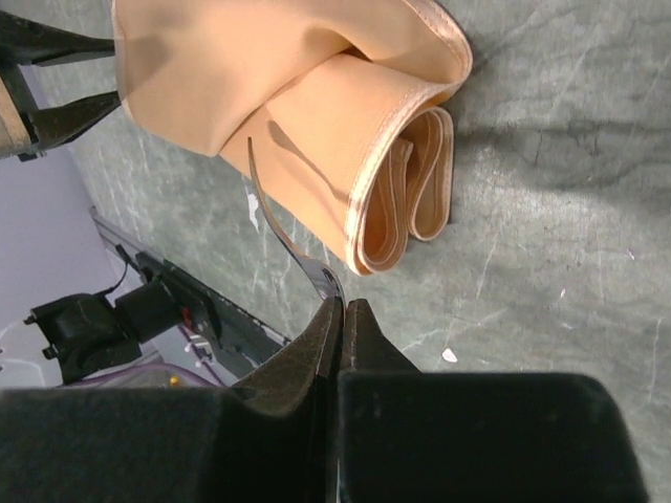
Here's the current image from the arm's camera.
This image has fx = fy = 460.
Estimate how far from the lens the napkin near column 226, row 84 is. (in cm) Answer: 23.3 centimetres
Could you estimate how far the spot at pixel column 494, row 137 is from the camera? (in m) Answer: 0.166 metres
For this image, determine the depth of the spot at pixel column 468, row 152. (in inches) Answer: 7.0 inches
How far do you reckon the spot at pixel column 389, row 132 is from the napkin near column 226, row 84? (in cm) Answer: 11.5 centimetres
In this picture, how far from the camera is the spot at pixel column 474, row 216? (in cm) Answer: 18.9 centimetres
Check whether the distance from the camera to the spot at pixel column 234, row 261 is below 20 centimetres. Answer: no
